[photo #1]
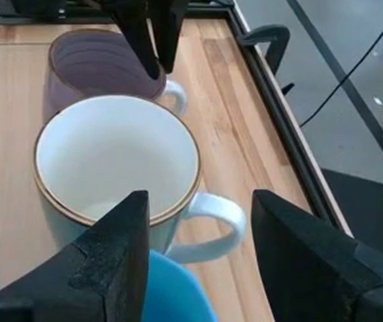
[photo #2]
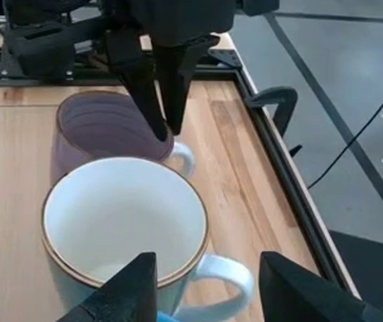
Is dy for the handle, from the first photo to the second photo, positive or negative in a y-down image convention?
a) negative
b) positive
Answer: b
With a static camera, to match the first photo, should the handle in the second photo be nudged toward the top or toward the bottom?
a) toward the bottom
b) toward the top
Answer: b
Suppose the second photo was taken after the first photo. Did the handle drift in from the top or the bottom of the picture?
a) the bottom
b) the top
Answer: b
